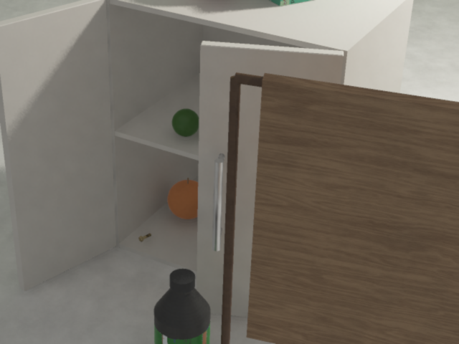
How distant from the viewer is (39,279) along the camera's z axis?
1231 mm

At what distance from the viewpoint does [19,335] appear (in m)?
1.14

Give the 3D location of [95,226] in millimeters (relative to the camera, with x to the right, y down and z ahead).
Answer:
(-199, 82, 1273)

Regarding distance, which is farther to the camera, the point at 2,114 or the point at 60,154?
the point at 60,154

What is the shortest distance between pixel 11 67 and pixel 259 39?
16.82 inches

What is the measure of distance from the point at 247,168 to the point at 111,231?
325 mm

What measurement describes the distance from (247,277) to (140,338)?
165 millimetres

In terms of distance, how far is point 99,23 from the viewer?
1.13 m

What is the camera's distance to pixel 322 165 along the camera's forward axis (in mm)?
841

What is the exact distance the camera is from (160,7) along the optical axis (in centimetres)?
109.7

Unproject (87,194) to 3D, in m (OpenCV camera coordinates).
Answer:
(-0.206, 0.033, 1.234)

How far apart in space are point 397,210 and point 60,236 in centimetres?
56.6

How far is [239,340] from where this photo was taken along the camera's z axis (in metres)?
1.15

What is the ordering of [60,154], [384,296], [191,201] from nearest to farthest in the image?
[384,296]
[60,154]
[191,201]

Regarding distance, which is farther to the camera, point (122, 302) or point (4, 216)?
point (4, 216)

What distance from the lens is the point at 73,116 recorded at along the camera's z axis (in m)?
1.16

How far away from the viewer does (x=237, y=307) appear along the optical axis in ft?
3.87

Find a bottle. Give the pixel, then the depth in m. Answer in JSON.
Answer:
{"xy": [182, 312], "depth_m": 0.992}
